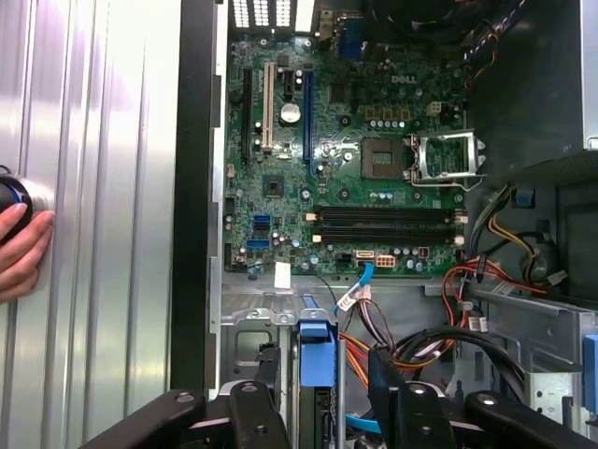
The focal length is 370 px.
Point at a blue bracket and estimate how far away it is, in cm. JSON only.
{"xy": [316, 334], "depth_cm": 22.5}
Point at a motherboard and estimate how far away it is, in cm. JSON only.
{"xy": [322, 200], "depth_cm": 37.4}
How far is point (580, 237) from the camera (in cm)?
36.2
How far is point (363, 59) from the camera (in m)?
0.382
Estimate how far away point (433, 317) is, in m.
0.384
